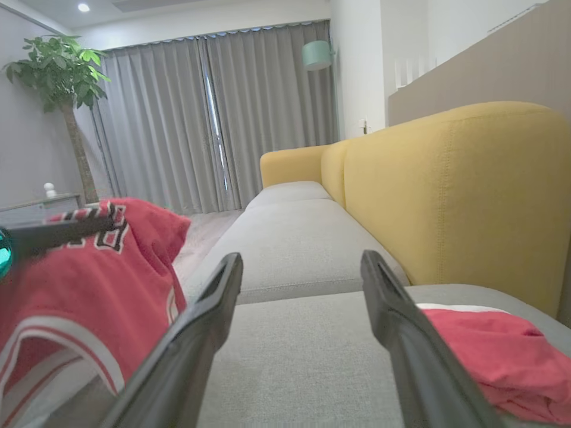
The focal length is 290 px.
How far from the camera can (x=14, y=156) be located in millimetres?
2606

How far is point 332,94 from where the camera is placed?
11.938 feet

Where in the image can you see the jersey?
(96,285)

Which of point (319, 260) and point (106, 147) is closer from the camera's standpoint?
point (319, 260)

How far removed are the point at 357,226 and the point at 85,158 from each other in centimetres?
328.0

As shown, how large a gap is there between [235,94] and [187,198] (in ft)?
4.68

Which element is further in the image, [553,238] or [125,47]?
[125,47]

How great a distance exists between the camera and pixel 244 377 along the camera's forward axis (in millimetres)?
309

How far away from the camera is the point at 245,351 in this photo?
354mm

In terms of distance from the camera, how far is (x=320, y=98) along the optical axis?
3647mm

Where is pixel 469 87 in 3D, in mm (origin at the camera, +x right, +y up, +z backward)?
(598, 411, -947)

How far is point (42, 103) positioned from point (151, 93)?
1.11m

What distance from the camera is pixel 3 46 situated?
8.576 feet

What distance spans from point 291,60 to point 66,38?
2.26 m

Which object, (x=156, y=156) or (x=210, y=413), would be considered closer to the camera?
(x=210, y=413)

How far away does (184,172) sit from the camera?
3.84 m

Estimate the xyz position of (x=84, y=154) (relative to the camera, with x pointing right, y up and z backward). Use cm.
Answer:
(-211.4, 62.5, -318.0)

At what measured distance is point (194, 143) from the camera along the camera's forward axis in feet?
12.40
